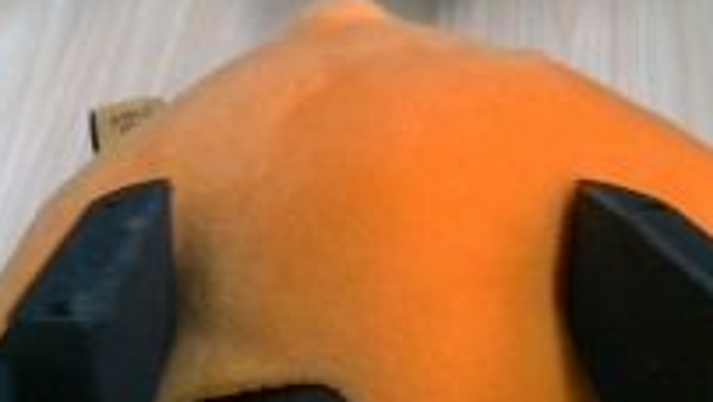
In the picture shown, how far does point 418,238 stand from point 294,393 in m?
0.03

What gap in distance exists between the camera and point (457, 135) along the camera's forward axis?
116 millimetres

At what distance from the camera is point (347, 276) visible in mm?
98

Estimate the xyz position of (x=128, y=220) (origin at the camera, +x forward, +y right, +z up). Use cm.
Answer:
(8.8, -2.7, -0.2)

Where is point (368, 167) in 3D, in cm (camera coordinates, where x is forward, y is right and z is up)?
(10.7, 0.2, 0.5)

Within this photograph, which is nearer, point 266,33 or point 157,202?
point 157,202

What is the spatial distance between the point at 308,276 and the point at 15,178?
0.13 meters

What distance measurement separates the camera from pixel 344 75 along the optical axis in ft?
0.42

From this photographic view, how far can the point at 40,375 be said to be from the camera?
68mm

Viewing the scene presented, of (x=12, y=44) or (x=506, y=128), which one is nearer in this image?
(x=506, y=128)

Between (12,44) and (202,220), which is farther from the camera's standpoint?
(12,44)

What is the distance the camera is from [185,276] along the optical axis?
0.349 ft

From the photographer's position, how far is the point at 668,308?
0.273 ft

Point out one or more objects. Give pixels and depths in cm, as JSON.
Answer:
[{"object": "orange plush toy", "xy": [404, 149], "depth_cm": 11.0}]

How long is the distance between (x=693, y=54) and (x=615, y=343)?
7.57 inches

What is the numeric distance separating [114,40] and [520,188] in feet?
0.51

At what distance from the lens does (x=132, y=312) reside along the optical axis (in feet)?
0.26

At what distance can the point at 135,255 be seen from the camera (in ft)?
0.27
